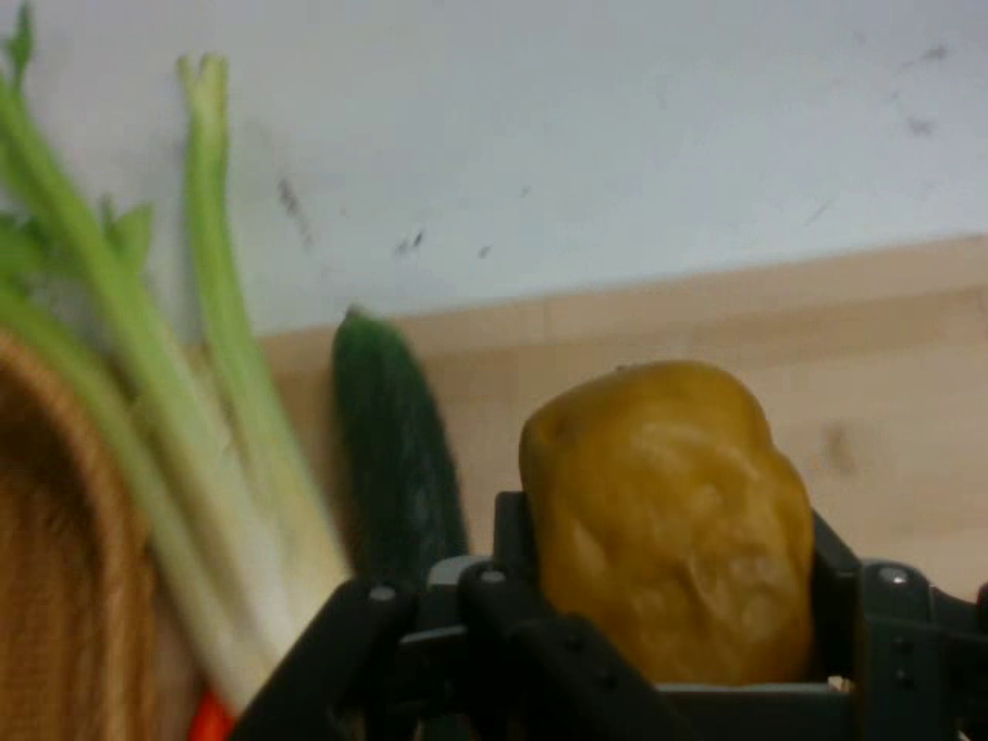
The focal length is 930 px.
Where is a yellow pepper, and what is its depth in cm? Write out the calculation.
Position in the image: (673, 516)
Edge pixels: (536, 536), (810, 514)
Size in pixels = √((810 − 536)² + (536 − 514)²) = 275 px
Physical size ≈ 4.4 cm
Depth = focal length × physical size ÷ size in pixels = 930 × 4.4 ÷ 275 = 14.9 cm
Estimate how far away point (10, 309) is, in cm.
37.1
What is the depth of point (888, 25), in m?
0.428
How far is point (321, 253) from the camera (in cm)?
41.5
